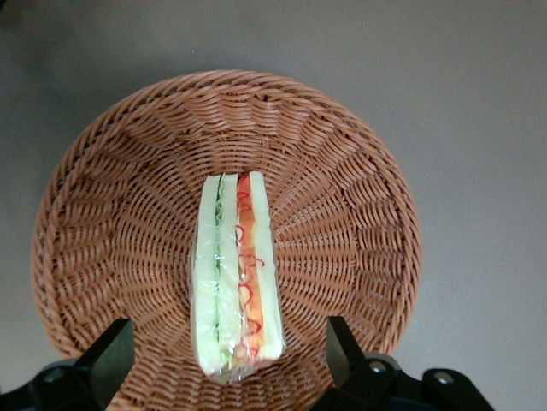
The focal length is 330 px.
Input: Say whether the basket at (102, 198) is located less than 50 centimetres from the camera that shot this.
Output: Yes.
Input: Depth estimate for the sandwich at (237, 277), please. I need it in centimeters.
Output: About 20.7 centimetres.
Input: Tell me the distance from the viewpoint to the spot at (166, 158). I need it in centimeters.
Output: About 27.6 centimetres.
